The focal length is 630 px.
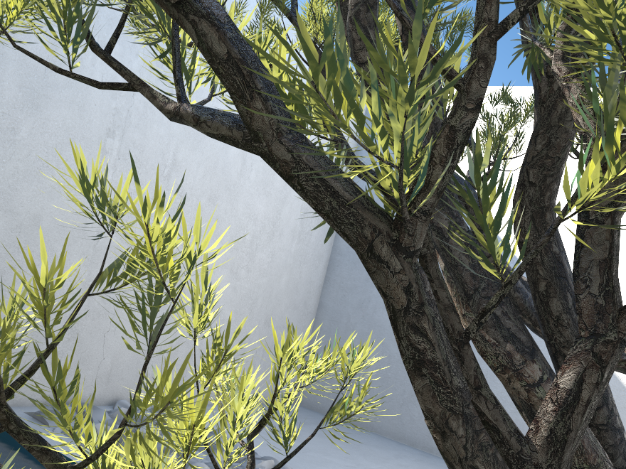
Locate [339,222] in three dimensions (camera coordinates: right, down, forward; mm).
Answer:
(9, -4, 217)

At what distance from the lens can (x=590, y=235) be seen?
0.24m

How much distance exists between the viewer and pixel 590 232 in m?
0.24

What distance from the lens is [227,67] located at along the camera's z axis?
0.21 metres

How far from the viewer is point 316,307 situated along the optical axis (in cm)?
522

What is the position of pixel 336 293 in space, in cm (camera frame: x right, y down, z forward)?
(19, 49, 516)

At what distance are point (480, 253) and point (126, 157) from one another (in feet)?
11.2

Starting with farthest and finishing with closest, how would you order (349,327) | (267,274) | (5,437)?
(349,327)
(267,274)
(5,437)

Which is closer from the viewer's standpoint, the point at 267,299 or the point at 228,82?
the point at 228,82

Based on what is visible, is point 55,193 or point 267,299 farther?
point 267,299

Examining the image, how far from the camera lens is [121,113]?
338cm

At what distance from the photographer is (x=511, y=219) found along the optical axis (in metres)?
0.23

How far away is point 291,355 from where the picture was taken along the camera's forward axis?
383 millimetres

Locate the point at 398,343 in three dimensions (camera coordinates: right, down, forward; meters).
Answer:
(0.03, 0.04, 0.22)

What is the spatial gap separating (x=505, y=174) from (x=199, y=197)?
2224 millimetres

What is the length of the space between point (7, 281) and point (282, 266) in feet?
7.12

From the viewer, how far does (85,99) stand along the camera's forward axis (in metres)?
3.19

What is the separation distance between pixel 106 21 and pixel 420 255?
133 inches

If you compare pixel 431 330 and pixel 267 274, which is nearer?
pixel 431 330

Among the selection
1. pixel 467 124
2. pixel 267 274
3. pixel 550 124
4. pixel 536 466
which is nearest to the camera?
pixel 467 124

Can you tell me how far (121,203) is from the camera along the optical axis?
0.29 meters

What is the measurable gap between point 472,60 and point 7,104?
3069 millimetres

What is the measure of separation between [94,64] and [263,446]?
224 centimetres
